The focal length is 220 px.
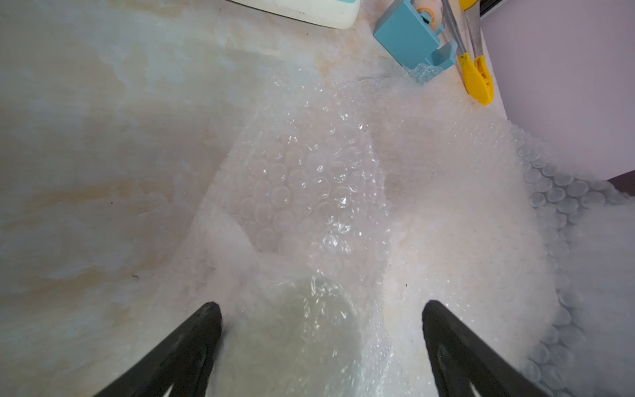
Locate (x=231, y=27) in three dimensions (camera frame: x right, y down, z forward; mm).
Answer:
(-83, -148, 211)

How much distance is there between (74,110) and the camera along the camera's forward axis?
0.145 meters

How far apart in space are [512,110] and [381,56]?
0.496 metres

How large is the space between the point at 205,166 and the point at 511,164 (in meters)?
0.624

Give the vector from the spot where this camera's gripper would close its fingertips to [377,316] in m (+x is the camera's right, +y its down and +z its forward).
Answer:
(0.063, 0.072, 0.140)

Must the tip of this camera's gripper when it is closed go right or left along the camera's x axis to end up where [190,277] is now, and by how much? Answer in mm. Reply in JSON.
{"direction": "left", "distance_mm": 93}

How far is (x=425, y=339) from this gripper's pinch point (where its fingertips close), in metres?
0.047

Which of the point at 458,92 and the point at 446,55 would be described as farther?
the point at 458,92

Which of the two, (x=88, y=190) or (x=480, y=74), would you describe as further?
(x=480, y=74)

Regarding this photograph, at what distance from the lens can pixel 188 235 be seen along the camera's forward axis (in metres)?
0.165

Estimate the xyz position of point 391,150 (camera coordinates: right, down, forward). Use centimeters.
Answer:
(9.9, -5.5, 30.0)

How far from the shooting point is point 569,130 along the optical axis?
51.0cm

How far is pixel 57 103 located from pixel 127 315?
13.5cm

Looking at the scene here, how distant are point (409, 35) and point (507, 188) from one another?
0.370 m

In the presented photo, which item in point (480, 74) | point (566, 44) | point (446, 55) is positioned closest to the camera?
point (446, 55)

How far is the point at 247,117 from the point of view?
0.670ft

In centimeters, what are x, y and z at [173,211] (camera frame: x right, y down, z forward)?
(-10.6, 1.3, 16.3)

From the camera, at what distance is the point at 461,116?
0.421 m

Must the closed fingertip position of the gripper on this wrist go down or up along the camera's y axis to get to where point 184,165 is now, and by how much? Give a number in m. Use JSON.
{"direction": "up", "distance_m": 0.071}

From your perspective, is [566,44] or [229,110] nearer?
[229,110]

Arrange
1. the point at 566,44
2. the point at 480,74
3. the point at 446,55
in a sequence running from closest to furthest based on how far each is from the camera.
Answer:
the point at 446,55
the point at 480,74
the point at 566,44

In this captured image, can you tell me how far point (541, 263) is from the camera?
48.9 centimetres

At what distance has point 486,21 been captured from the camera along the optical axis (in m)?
0.615

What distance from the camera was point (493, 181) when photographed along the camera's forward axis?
0.438 metres

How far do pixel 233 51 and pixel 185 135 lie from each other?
0.092 m

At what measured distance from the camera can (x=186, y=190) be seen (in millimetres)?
169

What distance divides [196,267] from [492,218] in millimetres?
483
